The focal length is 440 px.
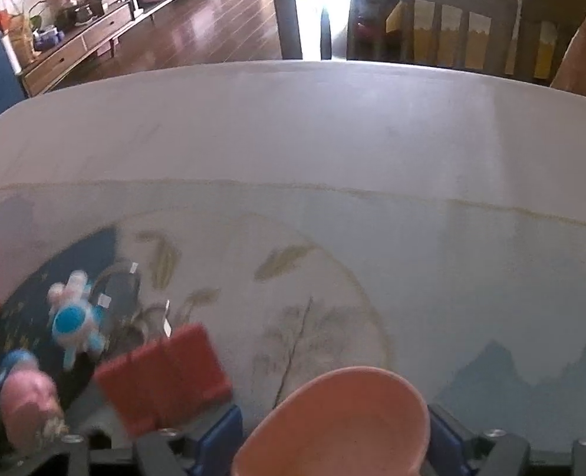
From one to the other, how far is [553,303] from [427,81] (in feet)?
0.731

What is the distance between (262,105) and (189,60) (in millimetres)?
2356

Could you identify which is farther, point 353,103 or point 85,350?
point 353,103

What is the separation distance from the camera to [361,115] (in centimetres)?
30.5

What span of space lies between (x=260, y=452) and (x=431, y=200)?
172 mm

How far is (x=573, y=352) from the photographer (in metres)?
0.162

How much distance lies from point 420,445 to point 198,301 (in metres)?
0.133

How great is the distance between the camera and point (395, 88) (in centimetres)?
32.9

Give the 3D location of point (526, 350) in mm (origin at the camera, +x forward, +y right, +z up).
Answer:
(168, 101, -46)

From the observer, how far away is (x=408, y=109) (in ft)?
1.003

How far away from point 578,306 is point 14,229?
1.185ft

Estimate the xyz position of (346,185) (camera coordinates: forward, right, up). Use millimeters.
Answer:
(254, 30, 31)

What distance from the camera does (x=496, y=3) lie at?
57.9cm

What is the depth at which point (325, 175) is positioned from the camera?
261 millimetres

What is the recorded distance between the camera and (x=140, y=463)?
0.075 m

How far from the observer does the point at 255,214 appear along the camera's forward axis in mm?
246

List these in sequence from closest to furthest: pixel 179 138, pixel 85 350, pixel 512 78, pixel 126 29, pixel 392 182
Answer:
1. pixel 85 350
2. pixel 392 182
3. pixel 179 138
4. pixel 512 78
5. pixel 126 29

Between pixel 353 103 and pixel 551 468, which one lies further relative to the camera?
pixel 353 103

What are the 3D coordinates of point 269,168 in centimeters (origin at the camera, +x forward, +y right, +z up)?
(27.5, -1.5, 4.4)

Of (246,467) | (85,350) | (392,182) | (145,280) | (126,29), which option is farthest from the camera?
(126,29)

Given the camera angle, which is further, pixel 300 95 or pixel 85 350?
pixel 300 95

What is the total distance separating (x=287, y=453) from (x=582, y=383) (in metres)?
0.132

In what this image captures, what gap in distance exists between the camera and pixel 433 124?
290 millimetres
